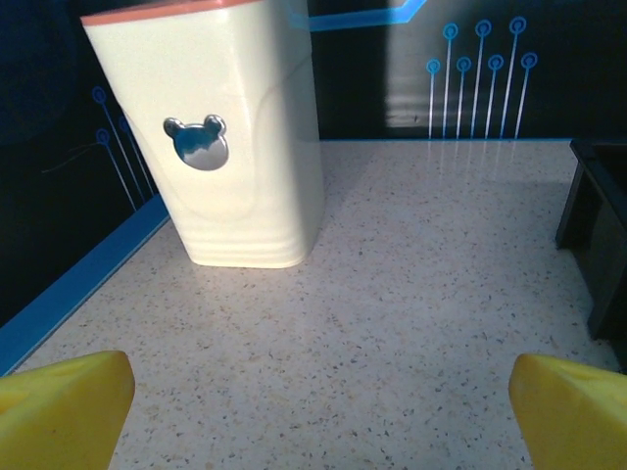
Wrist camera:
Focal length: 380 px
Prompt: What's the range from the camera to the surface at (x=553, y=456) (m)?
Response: 0.077 metres

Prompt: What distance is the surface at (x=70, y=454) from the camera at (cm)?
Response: 7.2 centimetres

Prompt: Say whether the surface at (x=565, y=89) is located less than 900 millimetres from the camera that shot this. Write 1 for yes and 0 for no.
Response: 1

